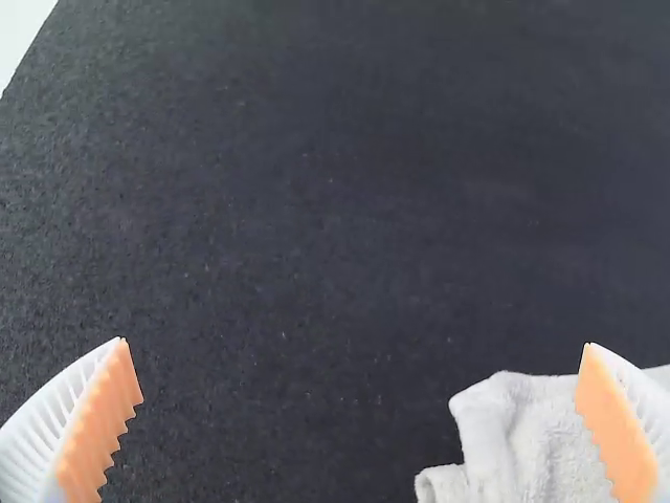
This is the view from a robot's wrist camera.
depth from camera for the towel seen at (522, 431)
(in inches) 8.8
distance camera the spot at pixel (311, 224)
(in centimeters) 27.3
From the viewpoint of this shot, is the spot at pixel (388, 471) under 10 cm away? no
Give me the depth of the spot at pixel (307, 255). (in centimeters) 26.3
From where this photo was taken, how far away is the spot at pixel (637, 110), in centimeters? 36.4
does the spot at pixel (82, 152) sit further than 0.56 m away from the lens no
